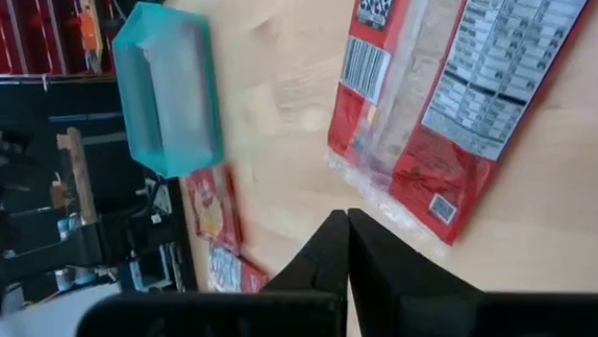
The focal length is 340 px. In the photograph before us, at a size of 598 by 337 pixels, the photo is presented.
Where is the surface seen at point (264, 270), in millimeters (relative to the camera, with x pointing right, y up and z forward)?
(-38, -111, 368)

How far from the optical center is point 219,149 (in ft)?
1.32

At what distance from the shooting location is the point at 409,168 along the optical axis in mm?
181

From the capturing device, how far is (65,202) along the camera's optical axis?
282.1cm

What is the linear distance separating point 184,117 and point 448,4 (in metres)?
0.30

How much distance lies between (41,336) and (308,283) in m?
5.66

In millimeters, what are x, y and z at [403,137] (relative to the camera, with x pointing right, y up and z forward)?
(58, 17, 183)

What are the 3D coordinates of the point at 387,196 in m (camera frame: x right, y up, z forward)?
(0.053, -0.017, 0.201)

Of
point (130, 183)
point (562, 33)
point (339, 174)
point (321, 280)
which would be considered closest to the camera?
point (321, 280)

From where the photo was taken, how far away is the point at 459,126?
0.501 feet

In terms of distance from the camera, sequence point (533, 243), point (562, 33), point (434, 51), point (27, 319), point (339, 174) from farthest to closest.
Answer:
1. point (27, 319)
2. point (339, 174)
3. point (434, 51)
4. point (533, 243)
5. point (562, 33)

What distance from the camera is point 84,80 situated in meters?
3.52

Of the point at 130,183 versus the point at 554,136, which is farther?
the point at 130,183

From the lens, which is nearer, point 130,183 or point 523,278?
point 523,278

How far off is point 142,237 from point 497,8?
605mm

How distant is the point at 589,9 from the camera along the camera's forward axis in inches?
4.29

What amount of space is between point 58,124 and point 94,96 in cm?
44.0

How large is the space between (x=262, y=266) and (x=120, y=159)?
2.99 m

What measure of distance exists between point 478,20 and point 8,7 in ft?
13.88

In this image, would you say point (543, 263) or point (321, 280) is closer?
point (321, 280)

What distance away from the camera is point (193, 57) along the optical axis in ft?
1.23

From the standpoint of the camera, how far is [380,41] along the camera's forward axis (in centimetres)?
17.8

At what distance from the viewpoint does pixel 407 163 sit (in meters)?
0.18
